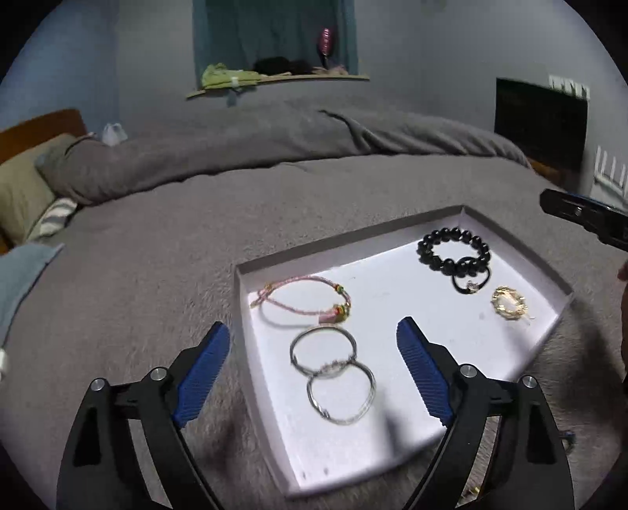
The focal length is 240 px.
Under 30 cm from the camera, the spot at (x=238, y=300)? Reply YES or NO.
YES.
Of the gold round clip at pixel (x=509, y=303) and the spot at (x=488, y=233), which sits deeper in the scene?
the spot at (x=488, y=233)
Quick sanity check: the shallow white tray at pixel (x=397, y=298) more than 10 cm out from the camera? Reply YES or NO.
YES.
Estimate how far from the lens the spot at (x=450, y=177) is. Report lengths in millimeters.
Depth: 447 mm.
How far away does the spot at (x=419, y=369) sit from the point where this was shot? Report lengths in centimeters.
That's 8.4 cm.
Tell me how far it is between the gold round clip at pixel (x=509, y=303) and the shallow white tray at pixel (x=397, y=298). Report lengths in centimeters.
12.0 cm or so.
